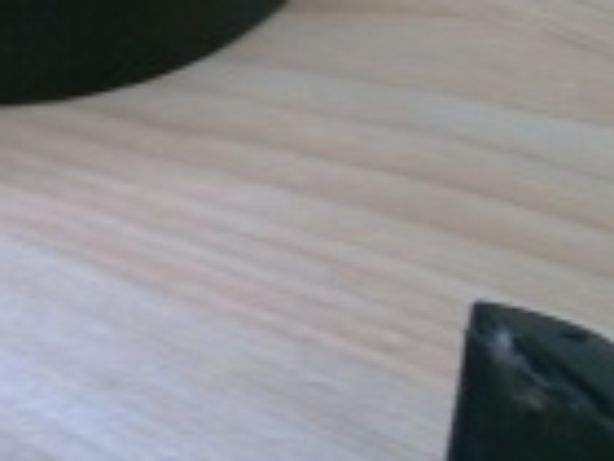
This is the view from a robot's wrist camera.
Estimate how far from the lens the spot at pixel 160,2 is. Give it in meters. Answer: 0.159 m.
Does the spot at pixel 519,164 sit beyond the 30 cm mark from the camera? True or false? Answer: False.
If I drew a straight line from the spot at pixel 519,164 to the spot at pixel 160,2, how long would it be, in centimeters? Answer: 6.5 cm.
